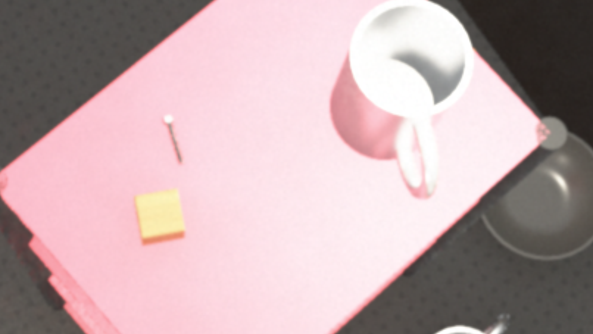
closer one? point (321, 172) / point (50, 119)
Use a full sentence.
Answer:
Looking at point (321, 172) and point (50, 119), the camera sits closer to point (321, 172).
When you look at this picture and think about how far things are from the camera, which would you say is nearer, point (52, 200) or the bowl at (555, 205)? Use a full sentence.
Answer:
Between point (52, 200) and the bowl at (555, 205), the one more in the foreground is point (52, 200).
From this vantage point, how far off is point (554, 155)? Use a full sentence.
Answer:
From the look of it, point (554, 155) is 134 centimeters from the camera.
